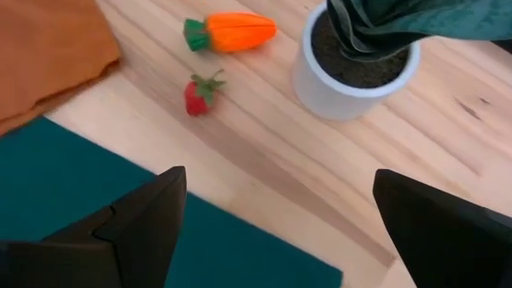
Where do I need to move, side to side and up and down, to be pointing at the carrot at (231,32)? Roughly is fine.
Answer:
3 centimeters to the left, 4 centimeters up.
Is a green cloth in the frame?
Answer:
Yes.
